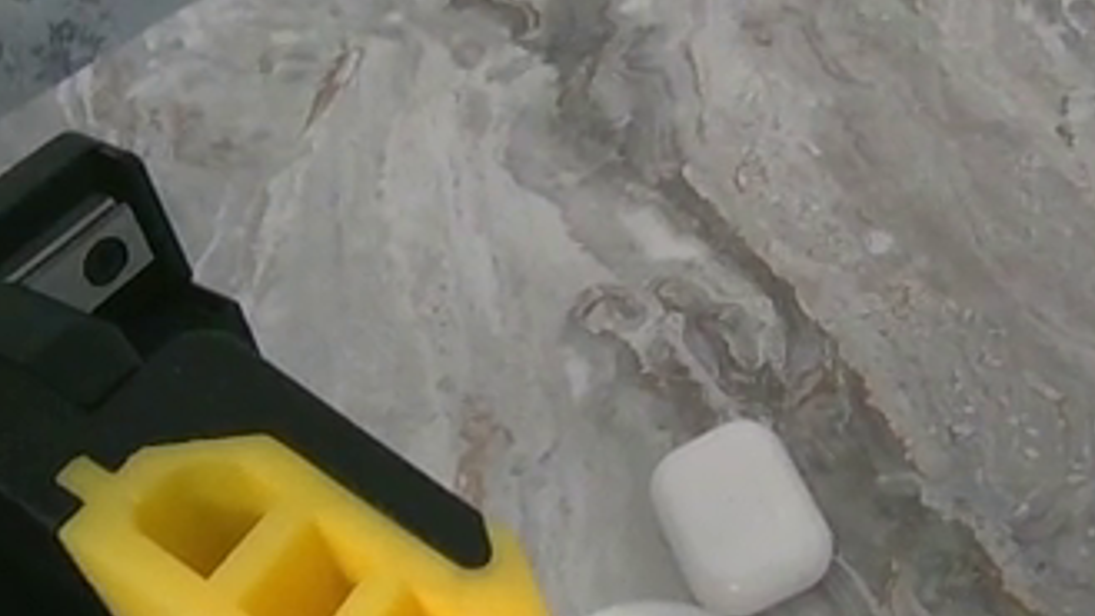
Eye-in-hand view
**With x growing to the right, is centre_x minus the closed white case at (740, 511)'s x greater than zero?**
no

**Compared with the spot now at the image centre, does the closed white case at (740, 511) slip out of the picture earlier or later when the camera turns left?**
earlier

